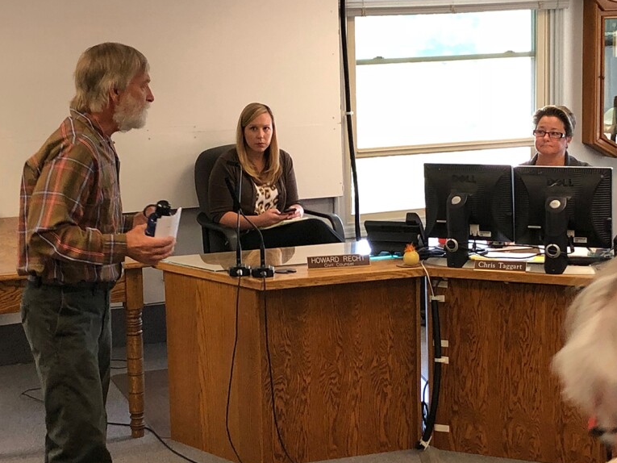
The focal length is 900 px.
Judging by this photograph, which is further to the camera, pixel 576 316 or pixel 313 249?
pixel 313 249

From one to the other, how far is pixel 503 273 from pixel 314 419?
838 mm

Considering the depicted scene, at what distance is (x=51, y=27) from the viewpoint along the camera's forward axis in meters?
4.47

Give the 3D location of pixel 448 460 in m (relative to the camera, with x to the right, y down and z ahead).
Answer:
(0.49, 0.81, 3.19)

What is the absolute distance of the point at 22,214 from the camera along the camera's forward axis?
244 centimetres

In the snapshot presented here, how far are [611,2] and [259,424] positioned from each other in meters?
3.60

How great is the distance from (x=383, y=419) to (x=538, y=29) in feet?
10.5

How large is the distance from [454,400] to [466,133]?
266 cm

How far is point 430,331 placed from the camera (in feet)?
10.6

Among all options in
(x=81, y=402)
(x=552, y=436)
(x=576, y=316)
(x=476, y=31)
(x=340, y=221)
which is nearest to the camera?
(x=576, y=316)

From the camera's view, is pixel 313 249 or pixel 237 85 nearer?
pixel 313 249

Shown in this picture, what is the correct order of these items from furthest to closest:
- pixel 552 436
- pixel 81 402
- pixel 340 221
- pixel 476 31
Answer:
pixel 476 31
pixel 340 221
pixel 552 436
pixel 81 402

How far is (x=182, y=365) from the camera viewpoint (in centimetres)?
337

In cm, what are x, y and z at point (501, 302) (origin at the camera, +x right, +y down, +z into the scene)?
(67, 24, 312)

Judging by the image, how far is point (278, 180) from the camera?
178 inches

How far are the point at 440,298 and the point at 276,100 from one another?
81.5 inches

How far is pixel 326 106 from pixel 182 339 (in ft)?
6.74

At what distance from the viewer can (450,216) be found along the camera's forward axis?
3.21 metres

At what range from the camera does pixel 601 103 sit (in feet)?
17.9

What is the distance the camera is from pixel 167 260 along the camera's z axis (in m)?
3.39

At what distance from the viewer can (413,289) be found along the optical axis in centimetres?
322

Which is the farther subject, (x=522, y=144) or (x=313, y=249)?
(x=522, y=144)

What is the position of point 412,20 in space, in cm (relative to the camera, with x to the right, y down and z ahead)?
(62, -125, 532)
